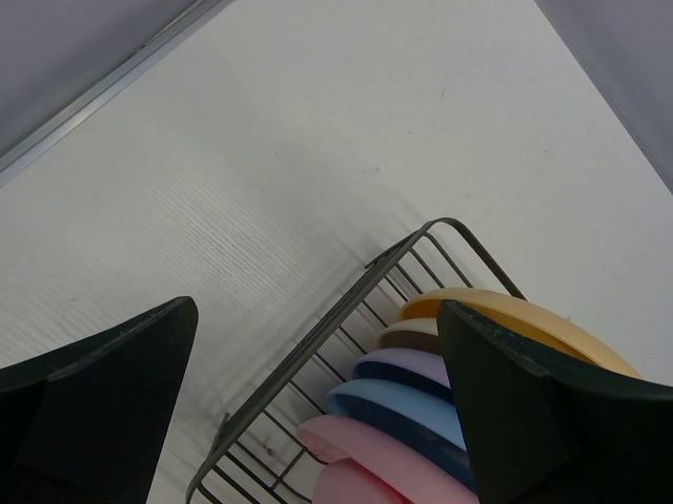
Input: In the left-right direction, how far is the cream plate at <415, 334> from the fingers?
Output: right: 0.058 m
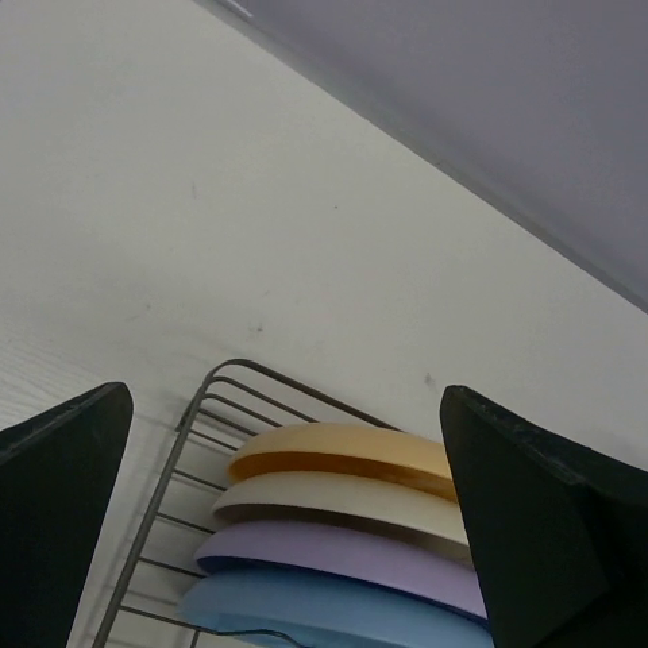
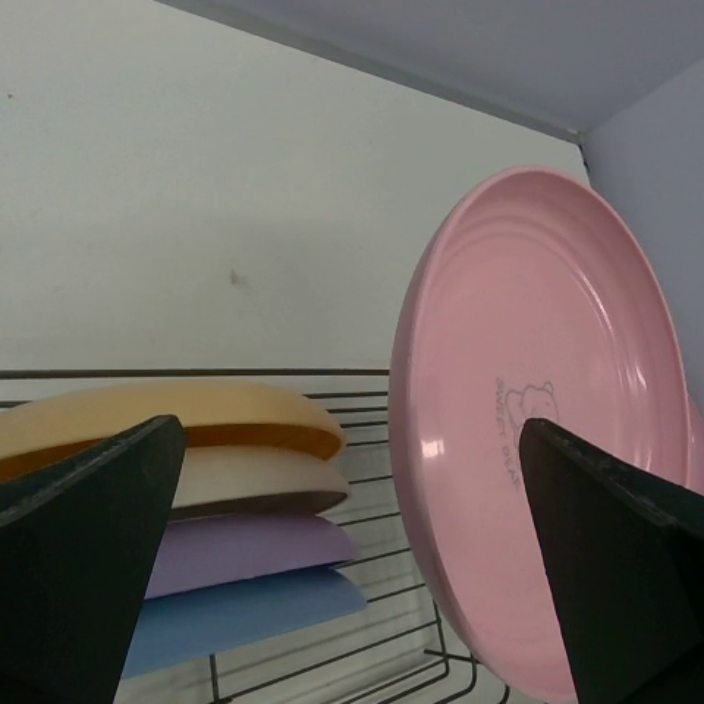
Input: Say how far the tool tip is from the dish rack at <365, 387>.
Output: 0.360 m
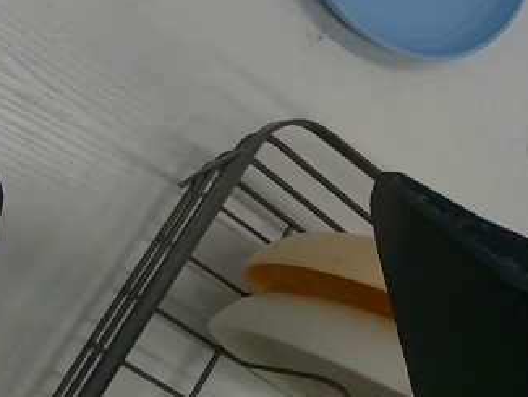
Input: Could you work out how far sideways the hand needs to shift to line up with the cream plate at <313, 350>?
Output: right: 0.042 m
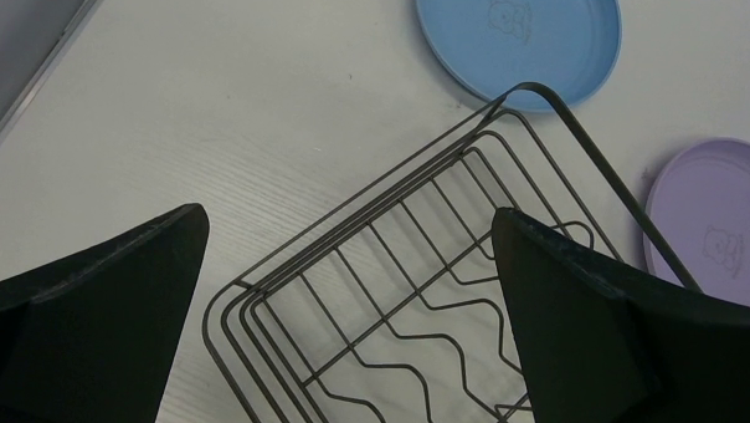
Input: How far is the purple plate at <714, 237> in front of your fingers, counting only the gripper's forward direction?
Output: 0.143 m
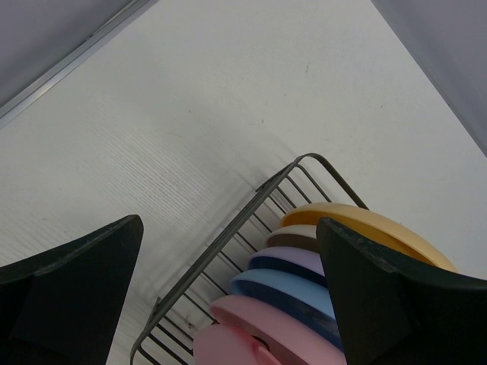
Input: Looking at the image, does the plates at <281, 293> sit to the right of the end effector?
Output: yes
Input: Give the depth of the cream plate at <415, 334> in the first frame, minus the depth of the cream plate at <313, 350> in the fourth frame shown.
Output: 0.040 m
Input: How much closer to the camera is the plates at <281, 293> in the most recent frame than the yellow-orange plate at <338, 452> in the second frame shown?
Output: 0.037 m
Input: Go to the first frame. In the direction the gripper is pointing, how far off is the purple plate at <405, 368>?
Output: 0.022 m
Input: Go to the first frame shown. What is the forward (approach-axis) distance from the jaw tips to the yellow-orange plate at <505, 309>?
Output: 0.047 m
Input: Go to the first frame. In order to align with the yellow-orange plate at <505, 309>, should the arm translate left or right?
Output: right
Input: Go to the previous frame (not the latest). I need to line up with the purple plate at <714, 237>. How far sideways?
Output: right: 0.324 m
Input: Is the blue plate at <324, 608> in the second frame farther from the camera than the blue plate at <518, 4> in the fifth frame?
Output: no
